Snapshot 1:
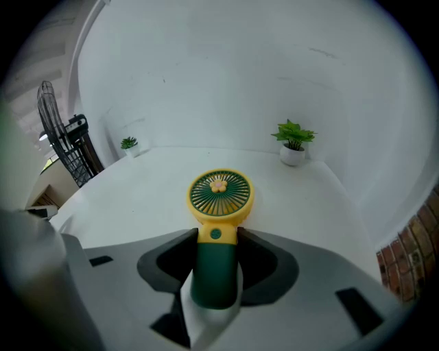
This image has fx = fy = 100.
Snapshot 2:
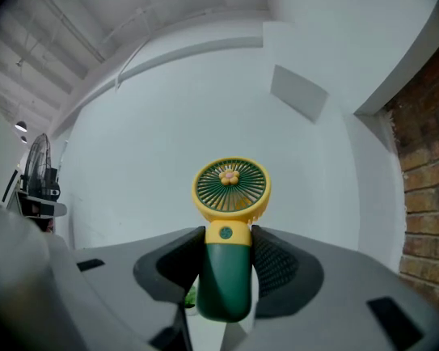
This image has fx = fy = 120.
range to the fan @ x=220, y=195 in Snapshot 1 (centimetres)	10.8
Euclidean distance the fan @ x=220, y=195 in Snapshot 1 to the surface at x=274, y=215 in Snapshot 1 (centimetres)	8.5
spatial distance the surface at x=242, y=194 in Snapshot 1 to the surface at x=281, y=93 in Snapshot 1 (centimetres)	26.6
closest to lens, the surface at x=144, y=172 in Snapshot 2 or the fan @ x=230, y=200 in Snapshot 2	fan @ x=230, y=200 in Snapshot 2
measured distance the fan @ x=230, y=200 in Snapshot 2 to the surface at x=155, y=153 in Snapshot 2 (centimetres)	48.7
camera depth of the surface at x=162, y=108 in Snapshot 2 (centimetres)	53.9
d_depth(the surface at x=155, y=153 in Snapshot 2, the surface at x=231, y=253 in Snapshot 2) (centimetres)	40.1
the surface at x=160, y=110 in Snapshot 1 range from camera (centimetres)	31.5
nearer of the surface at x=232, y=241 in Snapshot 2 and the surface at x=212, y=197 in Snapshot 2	surface at x=232, y=241 in Snapshot 2
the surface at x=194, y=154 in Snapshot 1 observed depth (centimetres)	30.4
